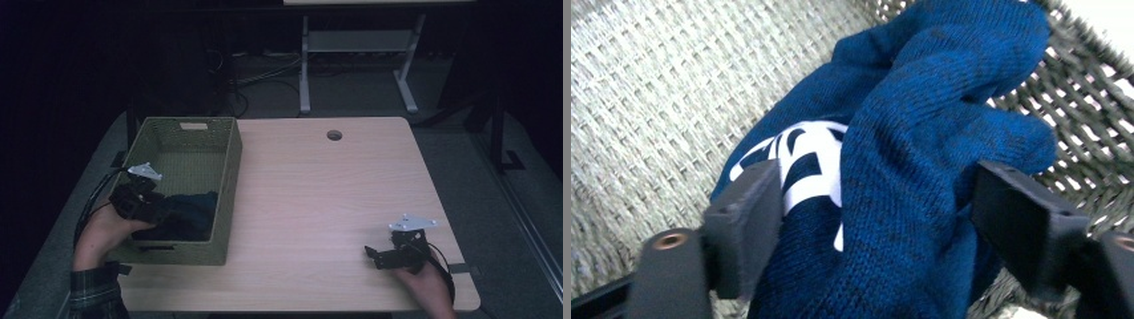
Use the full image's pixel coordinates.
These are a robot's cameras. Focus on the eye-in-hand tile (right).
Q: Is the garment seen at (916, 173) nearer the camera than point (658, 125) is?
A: Yes.
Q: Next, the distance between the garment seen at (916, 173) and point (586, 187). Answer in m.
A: 0.241 meters
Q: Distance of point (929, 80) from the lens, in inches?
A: The camera is 3.4 inches from point (929, 80).
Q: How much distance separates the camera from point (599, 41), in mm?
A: 230 millimeters.
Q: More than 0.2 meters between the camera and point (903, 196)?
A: No.
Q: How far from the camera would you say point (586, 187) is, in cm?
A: Approximately 20.3 centimeters.
